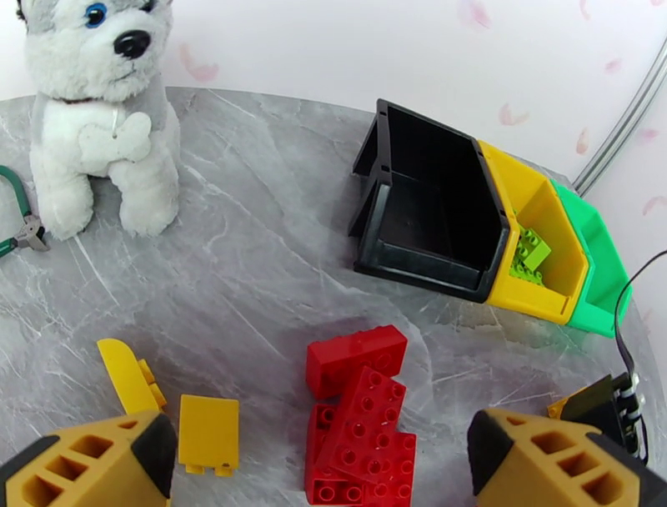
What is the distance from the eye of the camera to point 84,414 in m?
0.161

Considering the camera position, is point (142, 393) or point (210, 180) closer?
point (142, 393)

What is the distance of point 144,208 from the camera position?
0.230m

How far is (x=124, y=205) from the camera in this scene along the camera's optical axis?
231mm

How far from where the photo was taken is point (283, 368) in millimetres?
223

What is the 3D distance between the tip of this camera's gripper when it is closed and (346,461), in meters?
0.085

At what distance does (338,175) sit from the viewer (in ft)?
1.161

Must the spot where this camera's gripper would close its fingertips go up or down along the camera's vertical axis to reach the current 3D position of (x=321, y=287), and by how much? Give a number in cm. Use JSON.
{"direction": "up", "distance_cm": 2.9}

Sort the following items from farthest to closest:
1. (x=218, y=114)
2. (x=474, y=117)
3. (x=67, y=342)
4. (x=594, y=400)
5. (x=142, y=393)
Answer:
(x=474, y=117)
(x=218, y=114)
(x=67, y=342)
(x=142, y=393)
(x=594, y=400)

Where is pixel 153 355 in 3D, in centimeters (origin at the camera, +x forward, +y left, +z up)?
(20.0, 10.9, -6.1)

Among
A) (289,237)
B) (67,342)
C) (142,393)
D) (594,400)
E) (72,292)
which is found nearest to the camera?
(594,400)

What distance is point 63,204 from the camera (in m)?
0.207

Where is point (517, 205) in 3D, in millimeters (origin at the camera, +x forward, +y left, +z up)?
(390, -247, 71)

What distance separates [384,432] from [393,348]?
59mm

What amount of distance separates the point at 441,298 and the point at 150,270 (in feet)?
0.789

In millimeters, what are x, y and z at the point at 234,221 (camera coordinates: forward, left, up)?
(282, 73, 33)

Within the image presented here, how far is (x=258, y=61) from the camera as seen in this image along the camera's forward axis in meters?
0.380

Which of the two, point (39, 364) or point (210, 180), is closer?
point (39, 364)

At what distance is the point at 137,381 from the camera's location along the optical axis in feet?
0.525

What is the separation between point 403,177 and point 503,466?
350mm

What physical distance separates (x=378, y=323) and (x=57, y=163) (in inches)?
10.78

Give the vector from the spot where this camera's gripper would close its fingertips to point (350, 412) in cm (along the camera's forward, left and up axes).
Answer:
(8.3, -1.2, -3.2)

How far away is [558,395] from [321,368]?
259 millimetres

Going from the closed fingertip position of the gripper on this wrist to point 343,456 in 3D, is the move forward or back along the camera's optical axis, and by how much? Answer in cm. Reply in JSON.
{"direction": "forward", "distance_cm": 6.6}

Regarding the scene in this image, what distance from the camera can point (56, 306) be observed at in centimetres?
19.2

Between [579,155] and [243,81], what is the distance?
673 mm

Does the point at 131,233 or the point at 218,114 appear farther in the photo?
the point at 218,114
